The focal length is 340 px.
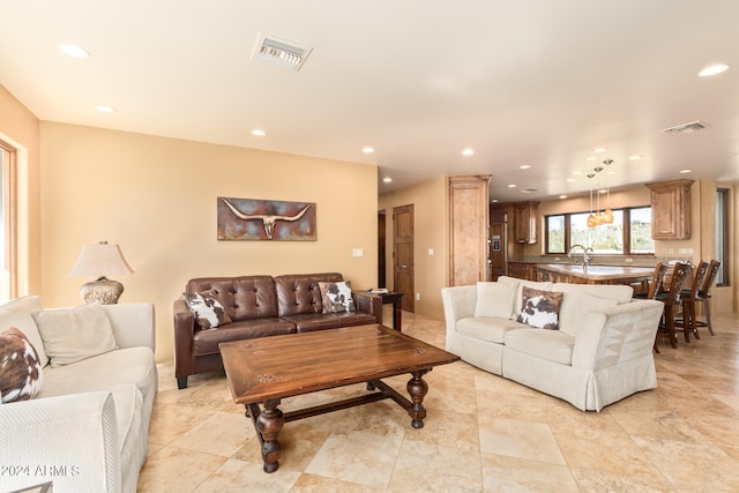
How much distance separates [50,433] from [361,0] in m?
2.14

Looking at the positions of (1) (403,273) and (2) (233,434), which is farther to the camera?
(1) (403,273)

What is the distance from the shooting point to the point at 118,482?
1222mm

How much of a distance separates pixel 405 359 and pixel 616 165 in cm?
455

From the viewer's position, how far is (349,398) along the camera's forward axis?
2533 millimetres

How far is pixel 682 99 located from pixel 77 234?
552 cm

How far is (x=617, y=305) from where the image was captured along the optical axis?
2.72m

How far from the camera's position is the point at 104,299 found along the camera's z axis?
2.95 m

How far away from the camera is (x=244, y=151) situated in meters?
4.05

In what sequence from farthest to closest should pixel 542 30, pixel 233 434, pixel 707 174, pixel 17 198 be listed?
pixel 707 174 > pixel 17 198 > pixel 233 434 > pixel 542 30

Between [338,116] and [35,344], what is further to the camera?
[338,116]

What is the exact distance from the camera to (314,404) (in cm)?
259

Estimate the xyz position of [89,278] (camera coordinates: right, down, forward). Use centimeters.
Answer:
(-288, 33, 344)

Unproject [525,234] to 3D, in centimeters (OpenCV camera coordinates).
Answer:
(390, -29, 834)

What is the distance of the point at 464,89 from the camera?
250 cm

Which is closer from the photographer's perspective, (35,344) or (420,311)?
(35,344)

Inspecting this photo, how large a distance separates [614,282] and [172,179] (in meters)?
5.53

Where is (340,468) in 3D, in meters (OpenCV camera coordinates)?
(-0.16, 1.21, 1.83)

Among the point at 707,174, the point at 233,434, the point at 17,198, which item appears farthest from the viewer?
the point at 707,174

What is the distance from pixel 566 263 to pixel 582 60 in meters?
6.58

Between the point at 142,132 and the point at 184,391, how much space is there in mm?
2655

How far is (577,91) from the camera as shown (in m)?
2.53

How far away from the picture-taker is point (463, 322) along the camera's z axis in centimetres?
350
